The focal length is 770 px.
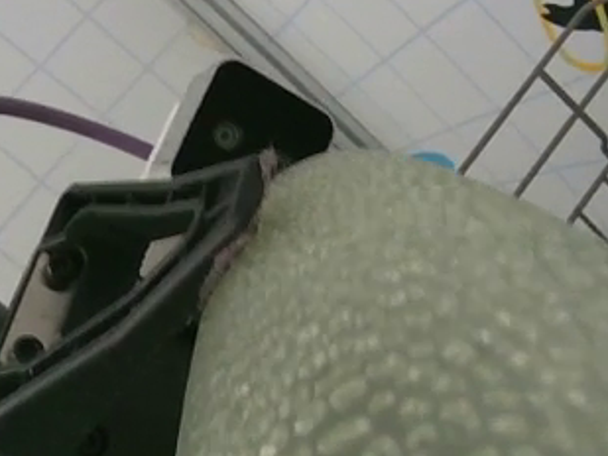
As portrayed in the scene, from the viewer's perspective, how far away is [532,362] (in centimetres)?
6.9

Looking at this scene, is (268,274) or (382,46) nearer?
(268,274)

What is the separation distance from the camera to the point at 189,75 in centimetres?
80.6

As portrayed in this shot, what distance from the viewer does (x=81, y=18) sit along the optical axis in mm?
769

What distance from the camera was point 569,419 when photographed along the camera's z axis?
62 mm

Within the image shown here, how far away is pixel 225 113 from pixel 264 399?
14.5 cm

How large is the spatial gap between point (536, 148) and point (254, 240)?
1.996 ft

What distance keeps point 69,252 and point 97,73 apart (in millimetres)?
643

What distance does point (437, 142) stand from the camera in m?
0.776

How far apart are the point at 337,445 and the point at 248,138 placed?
15.8 cm

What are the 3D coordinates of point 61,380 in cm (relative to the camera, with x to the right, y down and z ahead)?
(-4.4, 2.8, 13.5)

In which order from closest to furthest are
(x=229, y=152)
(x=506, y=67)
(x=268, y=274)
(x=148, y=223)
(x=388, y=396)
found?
(x=388, y=396), (x=268, y=274), (x=148, y=223), (x=229, y=152), (x=506, y=67)

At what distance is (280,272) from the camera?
0.347 feet

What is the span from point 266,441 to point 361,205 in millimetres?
42

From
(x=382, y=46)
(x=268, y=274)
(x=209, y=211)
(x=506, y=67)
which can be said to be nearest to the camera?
(x=268, y=274)

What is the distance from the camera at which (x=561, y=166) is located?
2.248 feet

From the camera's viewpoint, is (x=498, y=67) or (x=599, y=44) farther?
(x=498, y=67)

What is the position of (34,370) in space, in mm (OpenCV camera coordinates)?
(-52, 27, 143)

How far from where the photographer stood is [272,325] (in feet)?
0.312

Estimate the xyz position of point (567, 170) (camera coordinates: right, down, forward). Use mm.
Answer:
(224, -49, 684)

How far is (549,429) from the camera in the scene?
62 mm

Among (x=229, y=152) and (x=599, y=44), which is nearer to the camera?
(x=229, y=152)

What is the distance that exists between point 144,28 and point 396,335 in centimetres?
76.4
